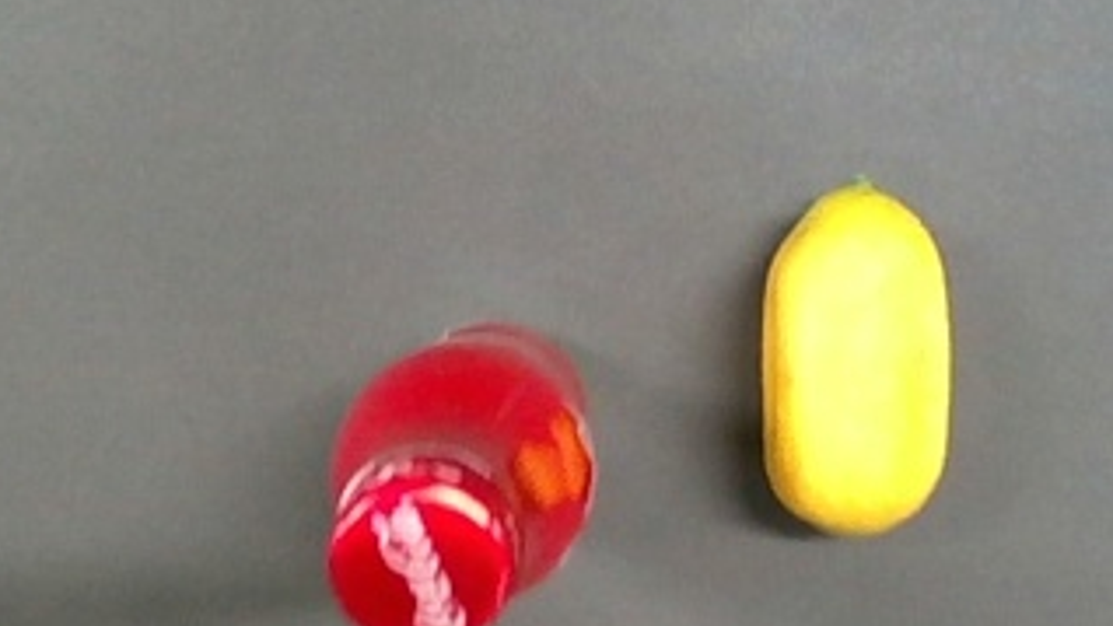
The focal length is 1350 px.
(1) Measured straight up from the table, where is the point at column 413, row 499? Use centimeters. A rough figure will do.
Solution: 18
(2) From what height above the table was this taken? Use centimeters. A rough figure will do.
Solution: 37
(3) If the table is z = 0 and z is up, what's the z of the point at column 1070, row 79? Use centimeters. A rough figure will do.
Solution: 0
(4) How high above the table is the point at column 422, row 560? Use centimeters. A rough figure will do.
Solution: 19
